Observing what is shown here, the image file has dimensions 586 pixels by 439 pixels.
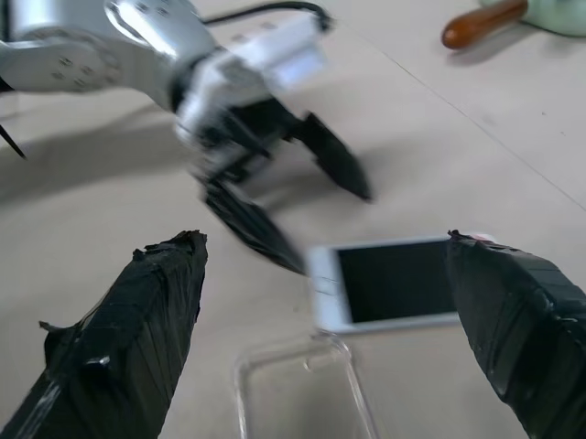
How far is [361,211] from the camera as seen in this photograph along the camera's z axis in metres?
0.226

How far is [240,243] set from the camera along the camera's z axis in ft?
0.742

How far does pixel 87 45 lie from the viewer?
0.649 feet

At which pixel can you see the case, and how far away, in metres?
(303, 390), 0.177 metres

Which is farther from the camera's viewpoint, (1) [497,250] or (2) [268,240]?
(2) [268,240]

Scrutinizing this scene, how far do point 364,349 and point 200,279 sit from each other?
0.121 metres

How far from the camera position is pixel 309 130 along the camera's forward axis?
252mm

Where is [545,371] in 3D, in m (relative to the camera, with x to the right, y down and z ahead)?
(0.044, 0.026, 0.062)

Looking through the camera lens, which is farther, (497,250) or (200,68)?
(200,68)

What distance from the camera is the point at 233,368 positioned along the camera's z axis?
18.2 cm

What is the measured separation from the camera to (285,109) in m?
0.210

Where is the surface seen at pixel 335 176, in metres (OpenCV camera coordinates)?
(0.033, -0.030, 0.252)

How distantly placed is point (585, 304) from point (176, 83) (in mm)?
211

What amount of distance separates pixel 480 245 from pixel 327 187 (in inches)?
6.50

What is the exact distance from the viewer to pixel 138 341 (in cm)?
6.2

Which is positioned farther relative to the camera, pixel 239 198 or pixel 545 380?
pixel 239 198

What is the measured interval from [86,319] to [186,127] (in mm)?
145

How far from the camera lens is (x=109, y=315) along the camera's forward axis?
0.061 m
